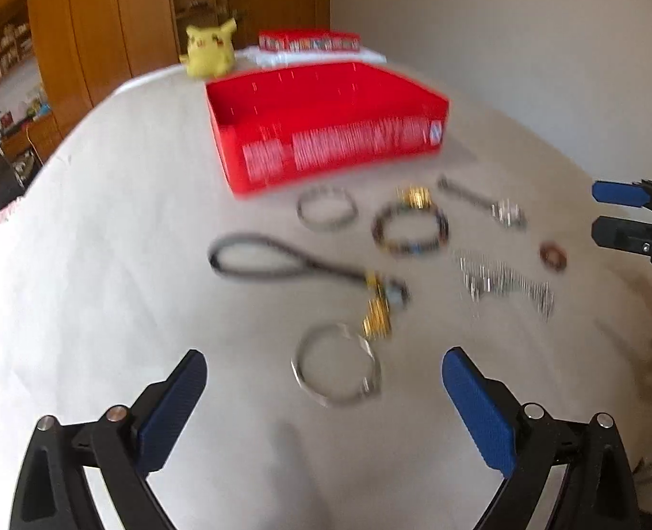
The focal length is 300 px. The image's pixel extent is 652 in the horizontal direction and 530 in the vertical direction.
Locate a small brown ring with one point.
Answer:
(553, 255)

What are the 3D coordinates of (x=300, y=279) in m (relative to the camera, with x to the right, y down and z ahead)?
(-0.017, 0.010, 0.195)

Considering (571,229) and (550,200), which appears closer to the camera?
(571,229)

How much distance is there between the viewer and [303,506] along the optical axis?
0.346ft

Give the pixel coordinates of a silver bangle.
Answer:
(337, 364)

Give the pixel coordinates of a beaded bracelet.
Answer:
(411,230)

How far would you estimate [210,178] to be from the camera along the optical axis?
0.906 ft

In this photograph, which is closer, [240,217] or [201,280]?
[201,280]

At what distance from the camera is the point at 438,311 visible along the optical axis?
17.8cm

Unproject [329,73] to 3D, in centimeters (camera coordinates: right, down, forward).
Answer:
(0.6, -30.6, 39.8)

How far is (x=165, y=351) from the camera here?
157mm

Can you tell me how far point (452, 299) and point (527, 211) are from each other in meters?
0.162

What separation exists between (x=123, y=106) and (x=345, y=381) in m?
0.791

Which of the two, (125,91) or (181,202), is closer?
(181,202)

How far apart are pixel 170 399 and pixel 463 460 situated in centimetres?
14.2

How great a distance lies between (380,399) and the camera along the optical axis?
5.64 inches

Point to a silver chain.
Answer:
(506, 283)

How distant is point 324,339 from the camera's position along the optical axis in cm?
16.7

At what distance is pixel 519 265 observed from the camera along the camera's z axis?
203 millimetres

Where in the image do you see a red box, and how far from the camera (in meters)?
(325, 127), 0.236 meters

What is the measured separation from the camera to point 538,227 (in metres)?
0.235

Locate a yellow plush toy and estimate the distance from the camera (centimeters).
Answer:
[210,50], 52.6 centimeters

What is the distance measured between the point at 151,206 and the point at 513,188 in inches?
15.28
